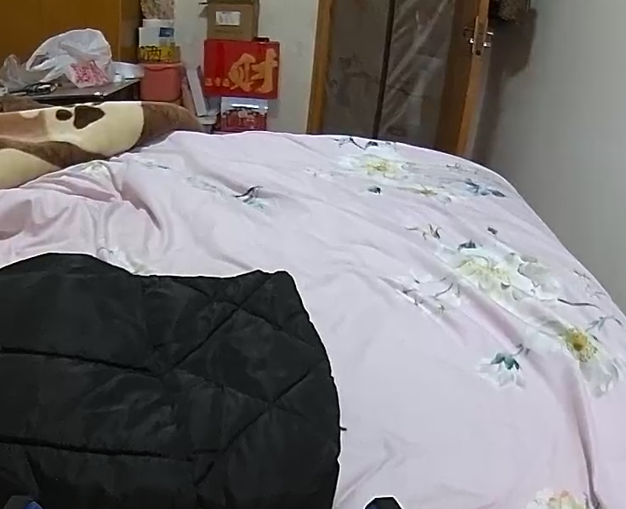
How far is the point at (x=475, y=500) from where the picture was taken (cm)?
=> 41.4 cm or so.
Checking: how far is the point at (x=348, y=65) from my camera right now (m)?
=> Close to 3.070 m.
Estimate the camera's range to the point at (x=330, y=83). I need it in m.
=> I'd estimate 3.091 m.
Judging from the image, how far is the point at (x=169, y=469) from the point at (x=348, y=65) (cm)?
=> About 307.3 cm, straight-line.
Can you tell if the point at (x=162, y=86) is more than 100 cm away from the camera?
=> yes
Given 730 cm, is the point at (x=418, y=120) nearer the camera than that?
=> yes
